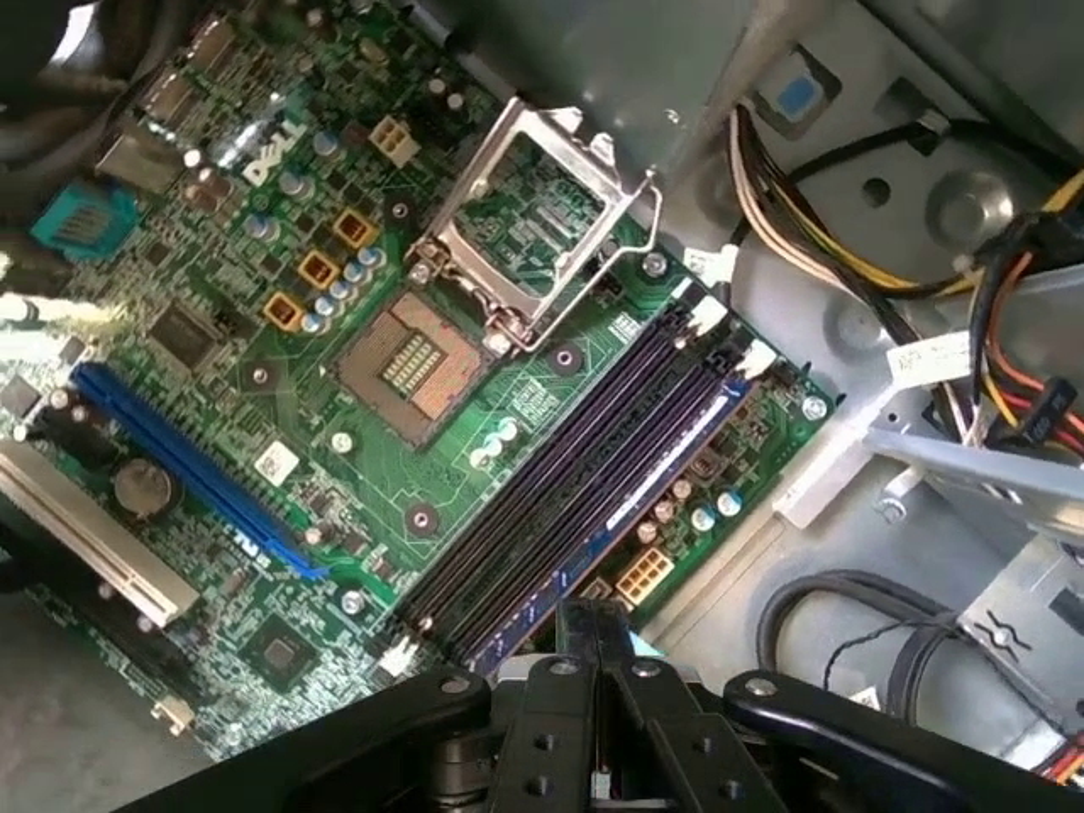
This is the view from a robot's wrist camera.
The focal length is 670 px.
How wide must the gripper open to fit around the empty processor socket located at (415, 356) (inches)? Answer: 1.6 in or so.
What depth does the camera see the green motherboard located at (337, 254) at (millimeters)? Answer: 229 mm from the camera.
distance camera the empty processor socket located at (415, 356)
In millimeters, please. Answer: Close to 230 mm.
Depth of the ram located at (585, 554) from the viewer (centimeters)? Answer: Roughly 20.5 cm from the viewpoint.
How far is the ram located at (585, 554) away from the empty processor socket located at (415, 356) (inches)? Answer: It comes to 3.5 in.
